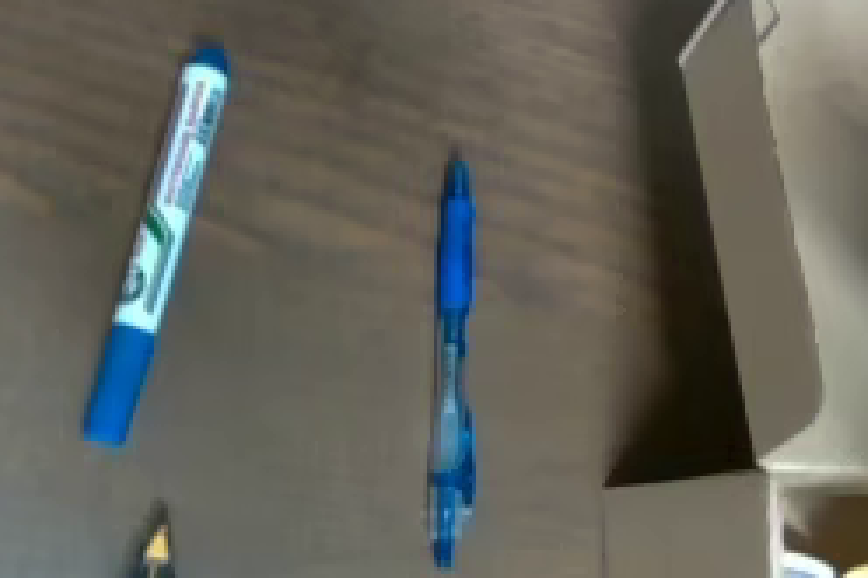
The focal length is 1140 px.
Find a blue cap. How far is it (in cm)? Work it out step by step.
Position in the image: (127, 348)
Endpoints: (99, 444), (135, 330)
Size in the image = √((135 − 99)² + (444 − 330)²) = 120 px
Physical size ≈ 3.9 cm
Depth = focal length × physical size ÷ size in the image = 1140 × 3.9 ÷ 120 = 37.0 cm
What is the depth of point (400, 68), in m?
0.411
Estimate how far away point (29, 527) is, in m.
0.369
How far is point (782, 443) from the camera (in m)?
0.297
